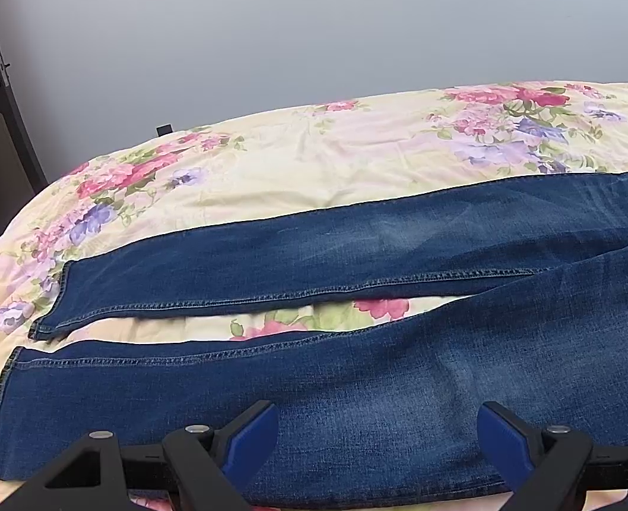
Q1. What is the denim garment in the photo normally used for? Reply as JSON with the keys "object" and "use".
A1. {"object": "jeans", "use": "worn as clothing on the legs and lower body"}

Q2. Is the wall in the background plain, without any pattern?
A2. Yes, the wall is a plain grey.

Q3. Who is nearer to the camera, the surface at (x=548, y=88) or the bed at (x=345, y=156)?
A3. the bed at (x=345, y=156)

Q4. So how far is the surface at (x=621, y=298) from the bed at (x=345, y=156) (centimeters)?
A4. 50.4 centimeters

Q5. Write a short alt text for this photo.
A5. Blue jeans laid out on floral fabric

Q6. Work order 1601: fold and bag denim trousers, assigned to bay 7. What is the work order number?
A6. Work order 1601

